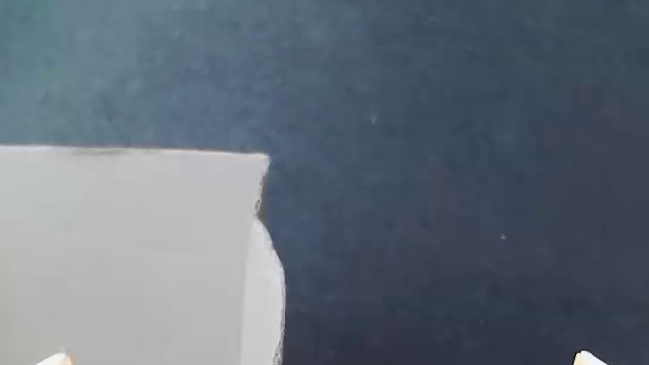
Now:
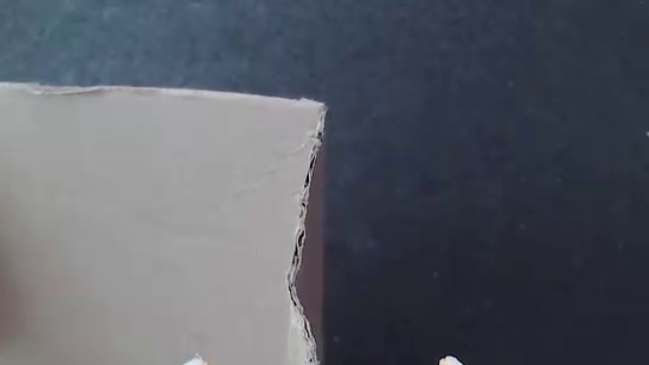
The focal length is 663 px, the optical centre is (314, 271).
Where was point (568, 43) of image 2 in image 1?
[439, 176]
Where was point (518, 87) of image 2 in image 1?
[397, 213]
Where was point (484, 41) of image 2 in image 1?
[371, 179]
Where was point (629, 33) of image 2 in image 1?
[490, 164]
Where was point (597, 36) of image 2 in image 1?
[463, 169]
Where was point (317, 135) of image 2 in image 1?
[260, 176]
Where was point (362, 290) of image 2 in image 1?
out of view
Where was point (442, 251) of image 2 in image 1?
[336, 337]
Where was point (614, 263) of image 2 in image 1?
[479, 336]
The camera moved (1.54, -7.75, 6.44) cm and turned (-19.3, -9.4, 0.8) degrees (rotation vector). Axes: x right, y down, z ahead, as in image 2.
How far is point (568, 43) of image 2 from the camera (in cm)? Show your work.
Match in image 1: (439, 176)
Lens distortion: too large to triangulate
Estimated depth ≈ 27.8 cm
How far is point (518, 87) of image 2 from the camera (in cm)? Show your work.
Match in image 1: (397, 213)
Lens distortion: too large to triangulate
Estimated depth ≈ 28.5 cm
